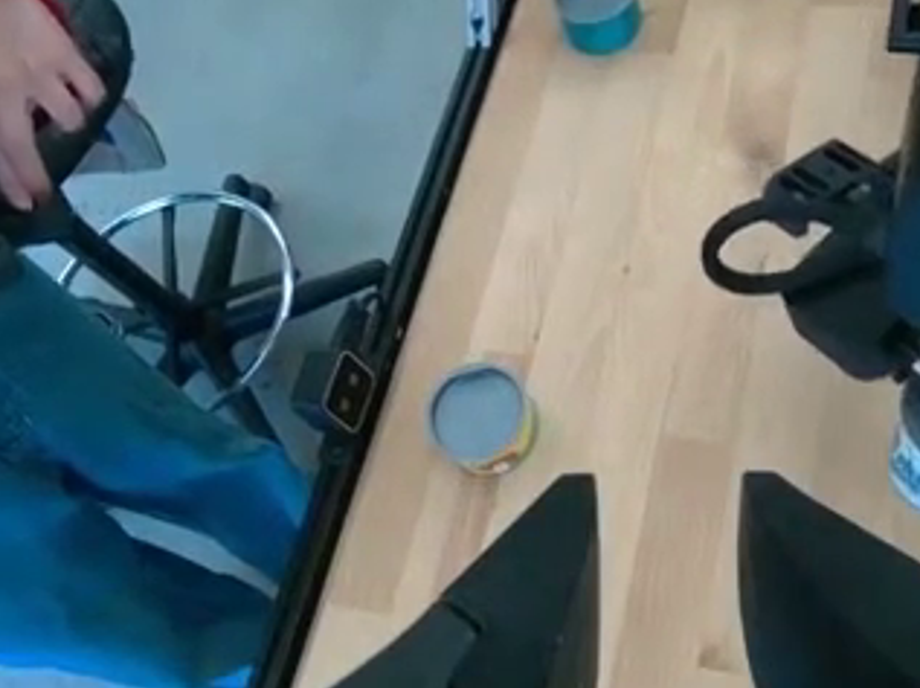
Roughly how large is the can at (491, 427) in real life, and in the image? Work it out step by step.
Real span ≈ 7.2 cm
Edges: (444, 380), (522, 458)
Apparent span = √((522 - 444)² + (458 - 380)²) = 110 px
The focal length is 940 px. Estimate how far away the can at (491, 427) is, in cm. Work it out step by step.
Depth = focal length · real span / apparent span = 940 · 7.2 / 110 = 61.5 cm
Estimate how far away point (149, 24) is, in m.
2.153
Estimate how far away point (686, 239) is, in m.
0.635
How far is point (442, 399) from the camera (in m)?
0.588
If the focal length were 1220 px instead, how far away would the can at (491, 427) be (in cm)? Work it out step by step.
Depth = focal length · real span / apparent span = 1220 · 7.2 / 110 = 79.9 cm
